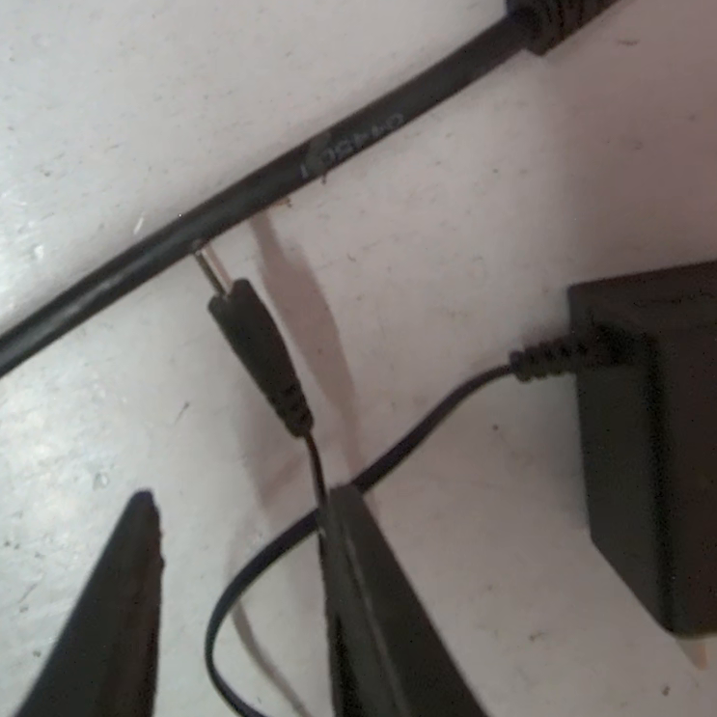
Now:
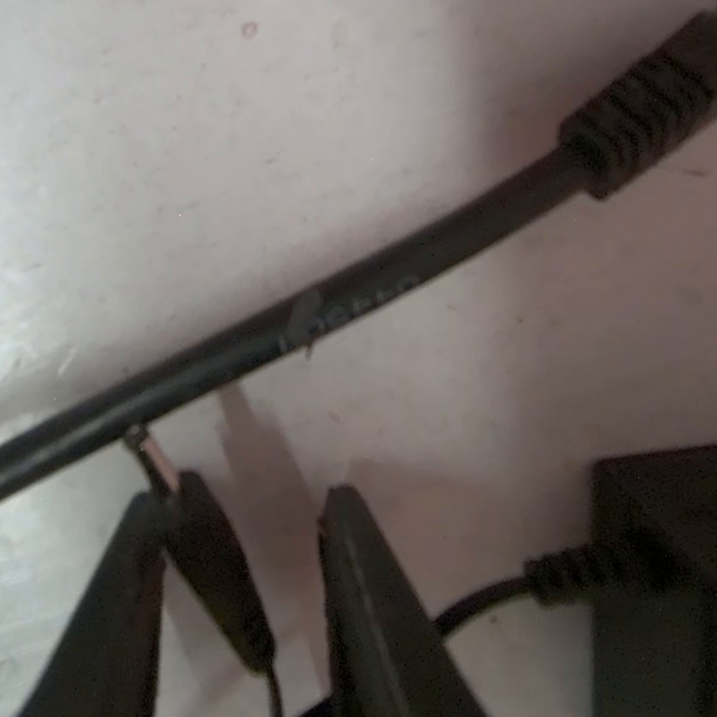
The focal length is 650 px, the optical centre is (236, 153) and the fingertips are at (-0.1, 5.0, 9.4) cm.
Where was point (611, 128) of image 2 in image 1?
out of view
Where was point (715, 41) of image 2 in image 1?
out of view
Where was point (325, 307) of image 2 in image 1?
[334, 141]
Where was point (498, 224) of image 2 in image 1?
[463, 75]
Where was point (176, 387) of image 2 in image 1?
[226, 212]
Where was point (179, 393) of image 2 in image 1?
[229, 216]
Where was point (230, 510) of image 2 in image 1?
[272, 312]
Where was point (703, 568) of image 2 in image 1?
[643, 329]
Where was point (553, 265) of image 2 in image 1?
[517, 124]
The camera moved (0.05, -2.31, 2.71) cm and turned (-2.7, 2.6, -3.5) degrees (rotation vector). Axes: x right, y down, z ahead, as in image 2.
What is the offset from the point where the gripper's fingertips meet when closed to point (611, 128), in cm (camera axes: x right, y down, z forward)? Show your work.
In image 1: out of view, so can't triangulate
Depth by eye ≈ 7.9 cm
Right of the camera = (x - centre x) * depth / focal length = (611 - 236) * 7.9 / 650 = 4.6 cm
Down from the camera = (y - centre y) * depth / focal length = (128 - 153) * 7.9 / 650 = -0.3 cm
From the fingertips = (right, down, depth) - fingertips = (4.6, -0.3, 7.9) - (-0.1, 5.0, 9.4) = (4.7, -5.3, -1.5) cm
Is that point where the fingertips would close? no
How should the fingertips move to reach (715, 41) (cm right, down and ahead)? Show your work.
In image 1: out of view, so can't triangulate
Depth by eye ≈ 7.9 cm
Right of the camera = (x - centre x) * depth / focal length = (715 - 236) * 7.9 / 650 = 5.8 cm
Down from the camera = (y - centre y) * depth / focal length = (41 - 153) * 7.9 / 650 = -1.4 cm
From the fingertips = (right, down, depth) - fingertips = (5.8, -1.4, 7.9) - (-0.1, 5.0, 9.4) = (5.9, -6.4, -1.5) cm
Is that point where the fingertips would close? no
